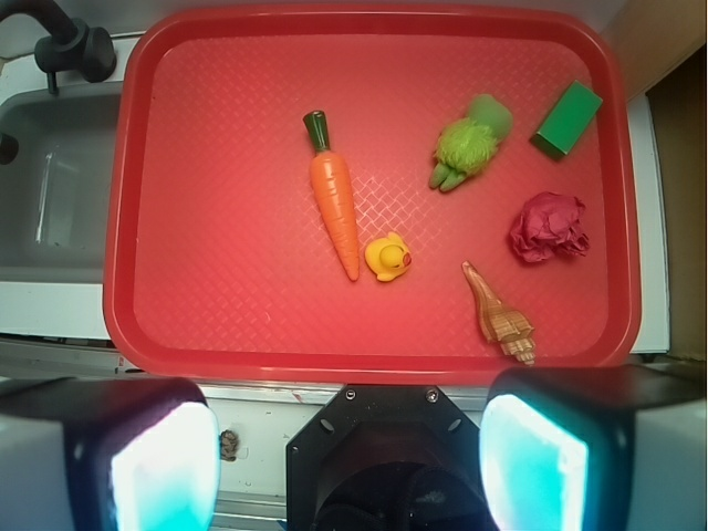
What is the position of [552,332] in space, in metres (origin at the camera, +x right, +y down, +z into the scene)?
(0.167, 0.048, 0.275)

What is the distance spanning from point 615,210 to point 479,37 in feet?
0.597

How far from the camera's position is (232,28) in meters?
0.298

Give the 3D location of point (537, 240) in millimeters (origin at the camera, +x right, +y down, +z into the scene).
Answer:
(142, -21, 253)

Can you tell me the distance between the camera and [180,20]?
0.968 feet

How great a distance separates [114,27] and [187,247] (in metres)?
0.226

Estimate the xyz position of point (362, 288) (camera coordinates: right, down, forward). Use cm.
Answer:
(2.0, 1.3, 28.1)

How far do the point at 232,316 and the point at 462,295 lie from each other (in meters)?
0.177

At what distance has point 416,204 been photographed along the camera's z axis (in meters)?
0.286

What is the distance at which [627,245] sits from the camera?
26.3 centimetres

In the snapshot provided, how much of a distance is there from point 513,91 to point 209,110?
0.253 meters

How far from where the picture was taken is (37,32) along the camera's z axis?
303mm

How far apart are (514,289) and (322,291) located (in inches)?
5.85

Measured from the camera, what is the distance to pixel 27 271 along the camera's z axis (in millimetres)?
297

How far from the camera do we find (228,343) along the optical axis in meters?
0.278

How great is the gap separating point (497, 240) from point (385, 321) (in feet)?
0.354

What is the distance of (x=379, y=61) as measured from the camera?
0.976 ft

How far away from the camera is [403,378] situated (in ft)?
0.863
